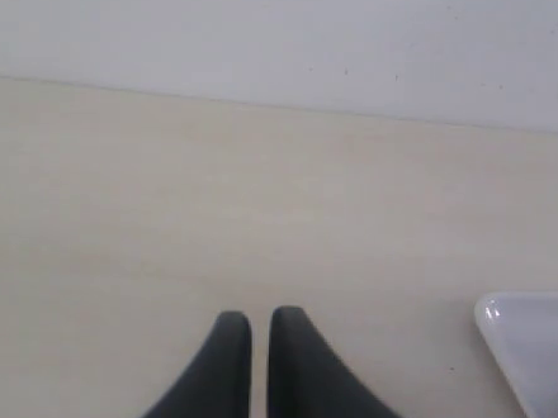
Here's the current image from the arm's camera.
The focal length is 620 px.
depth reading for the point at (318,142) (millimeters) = 615
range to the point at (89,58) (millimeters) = 650
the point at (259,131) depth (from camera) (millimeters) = 624
